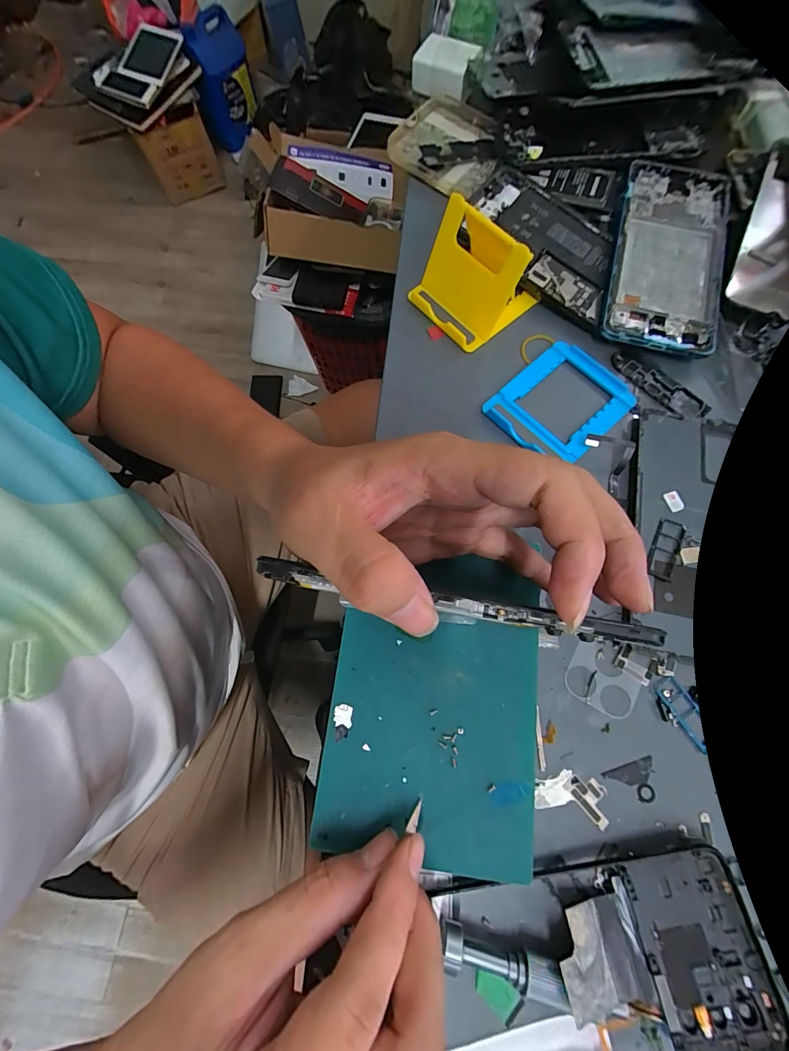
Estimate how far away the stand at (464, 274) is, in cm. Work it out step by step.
Edge pixels: (438, 230), (535, 305)
Real size ≈ 8.4 cm
Apparent size = √((535 - 438)² + (305 - 230)²) = 123 px
Focal length ≈ 380 px
Distance = focal length × real size / apparent size = 380 × 8.4 / 123 = 26.0 cm
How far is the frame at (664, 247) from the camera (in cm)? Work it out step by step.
Edge pixels: (690, 169), (654, 352)
Real size ≈ 13.5 cm
Apparent size = √((690 - 654)² + (352 - 169)²) = 187 px
Distance = focal length × real size / apparent size = 380 × 13.5 / 187 = 27.4 cm
